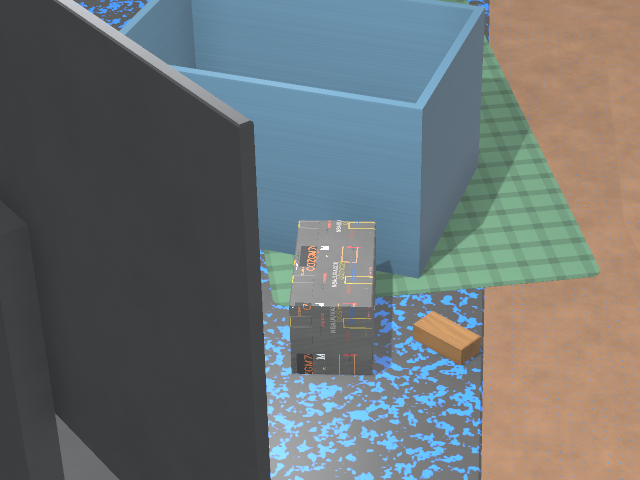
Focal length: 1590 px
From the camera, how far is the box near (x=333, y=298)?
roughly 1.25 meters

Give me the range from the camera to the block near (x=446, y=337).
roughly 1.30 meters

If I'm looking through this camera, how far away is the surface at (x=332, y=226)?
roughly 1.34 meters

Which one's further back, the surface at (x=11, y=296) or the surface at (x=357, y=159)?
the surface at (x=357, y=159)

